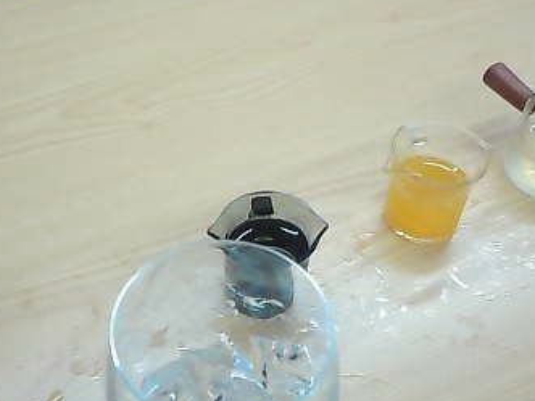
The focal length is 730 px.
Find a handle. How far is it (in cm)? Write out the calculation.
Location: (501, 79)
Opposite edges: (487, 67), (526, 101)
Size in pixels = sqrt((526 - 487)^2 + (101 - 67)^2) = 52 px
Actual size: about 3.9 cm
Distance from the camera = focal length * actual size / size in pixels = 730 * 3.9 / 52 = 54.8 cm
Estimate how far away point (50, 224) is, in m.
0.498
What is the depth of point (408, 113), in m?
0.575
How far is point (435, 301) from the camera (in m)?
0.458
